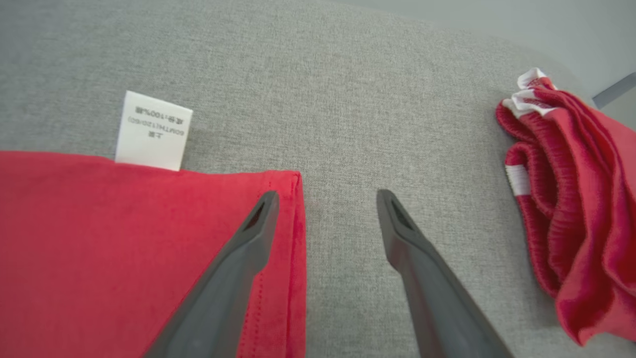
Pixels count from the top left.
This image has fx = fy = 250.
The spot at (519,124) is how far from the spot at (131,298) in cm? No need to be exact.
about 24cm
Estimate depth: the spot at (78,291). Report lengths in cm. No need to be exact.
about 10cm
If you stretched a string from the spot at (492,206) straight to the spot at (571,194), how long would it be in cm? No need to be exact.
about 4cm
